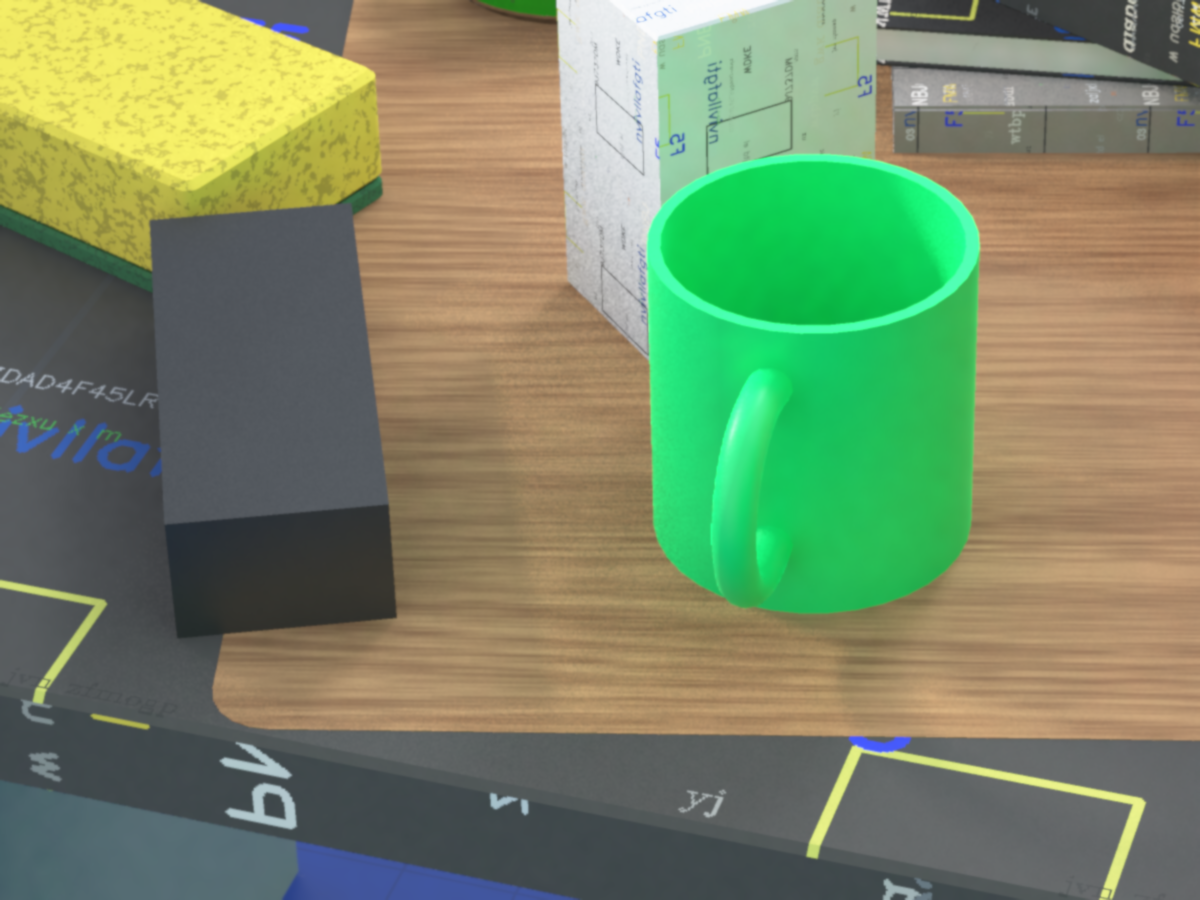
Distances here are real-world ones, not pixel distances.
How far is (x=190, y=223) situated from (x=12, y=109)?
0.069 meters

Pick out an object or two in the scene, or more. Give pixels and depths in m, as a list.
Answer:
- block (268,423): 0.959 m

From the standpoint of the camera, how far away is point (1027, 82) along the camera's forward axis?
1112mm

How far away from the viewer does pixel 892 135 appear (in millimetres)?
1119

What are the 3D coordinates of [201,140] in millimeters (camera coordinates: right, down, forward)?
(-102, -79, 1051)

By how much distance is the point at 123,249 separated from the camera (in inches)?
41.83

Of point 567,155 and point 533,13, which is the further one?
point 533,13

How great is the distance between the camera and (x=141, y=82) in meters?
1.076

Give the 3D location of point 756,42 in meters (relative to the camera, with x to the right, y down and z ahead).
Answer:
(0.038, -0.098, 0.986)

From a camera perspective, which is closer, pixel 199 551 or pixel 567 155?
pixel 199 551

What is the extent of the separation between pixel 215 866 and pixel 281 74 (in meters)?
0.796

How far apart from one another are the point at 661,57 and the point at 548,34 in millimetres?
199

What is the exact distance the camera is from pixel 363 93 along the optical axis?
3.531ft

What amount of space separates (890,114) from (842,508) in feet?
0.739

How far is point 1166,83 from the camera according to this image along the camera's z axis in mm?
1108

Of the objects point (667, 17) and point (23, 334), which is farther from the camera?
point (23, 334)

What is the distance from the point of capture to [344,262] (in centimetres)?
101.4

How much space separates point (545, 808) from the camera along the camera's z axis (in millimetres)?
899
